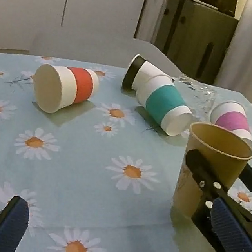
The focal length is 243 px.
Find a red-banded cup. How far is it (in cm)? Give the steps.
Location: (65, 90)
Edge pixels: (63, 66), (69, 106)
Size in pixels = √((69 − 63)² + (106 − 66)²) = 40 px
True size ≈ 6.0 cm
Distance = focal length × true size / size in pixels = 243 × 6.0 / 40 = 36.5 cm
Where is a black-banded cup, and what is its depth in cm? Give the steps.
Location: (140, 72)
Edge pixels: (132, 89), (150, 63)
Size in pixels = √((150 − 132)² + (89 − 63)²) = 32 px
True size ≈ 6.3 cm
Distance = focal length × true size / size in pixels = 243 × 6.3 / 32 = 47.8 cm
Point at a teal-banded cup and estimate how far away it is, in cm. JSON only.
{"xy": [165, 105], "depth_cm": 38.0}
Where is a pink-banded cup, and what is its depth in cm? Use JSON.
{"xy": [233, 121], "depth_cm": 38.4}
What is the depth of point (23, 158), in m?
0.275
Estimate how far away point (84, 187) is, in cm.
26.7
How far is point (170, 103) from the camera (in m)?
0.378
